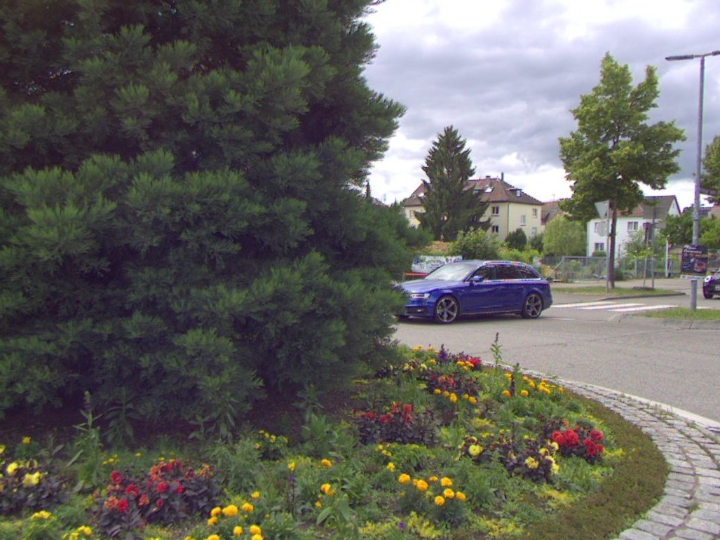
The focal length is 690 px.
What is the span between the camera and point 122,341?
173 inches

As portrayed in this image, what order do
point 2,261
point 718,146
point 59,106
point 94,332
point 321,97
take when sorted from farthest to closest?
point 718,146 → point 321,97 → point 59,106 → point 94,332 → point 2,261

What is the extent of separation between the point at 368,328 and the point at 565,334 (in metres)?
8.18

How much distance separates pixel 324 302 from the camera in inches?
196

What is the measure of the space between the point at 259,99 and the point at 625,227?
84.5m

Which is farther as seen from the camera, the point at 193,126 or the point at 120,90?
the point at 193,126

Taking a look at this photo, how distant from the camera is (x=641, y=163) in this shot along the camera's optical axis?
30.1 meters

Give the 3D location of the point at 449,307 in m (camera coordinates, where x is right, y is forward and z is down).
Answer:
(2.05, 16.60, 0.85)

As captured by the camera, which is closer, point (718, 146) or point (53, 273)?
point (53, 273)

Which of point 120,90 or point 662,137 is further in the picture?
point 662,137

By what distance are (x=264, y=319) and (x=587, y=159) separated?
27.6 metres

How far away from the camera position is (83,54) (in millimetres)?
4313

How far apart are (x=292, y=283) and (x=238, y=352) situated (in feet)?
1.98

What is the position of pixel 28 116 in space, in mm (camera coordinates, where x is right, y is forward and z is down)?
(-2269, 4464, -1009)

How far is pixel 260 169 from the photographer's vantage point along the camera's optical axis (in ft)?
16.8

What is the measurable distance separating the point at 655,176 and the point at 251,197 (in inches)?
1188

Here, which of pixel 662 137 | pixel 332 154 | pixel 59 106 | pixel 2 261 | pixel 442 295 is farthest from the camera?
pixel 662 137

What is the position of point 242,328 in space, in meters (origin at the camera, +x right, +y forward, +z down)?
(-0.86, 4.94, 0.41)

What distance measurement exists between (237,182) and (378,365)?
2969 millimetres

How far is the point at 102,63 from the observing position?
4.59 m

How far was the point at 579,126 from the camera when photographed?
31367 mm

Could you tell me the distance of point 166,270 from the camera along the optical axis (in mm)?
4573

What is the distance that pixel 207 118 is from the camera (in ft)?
15.4
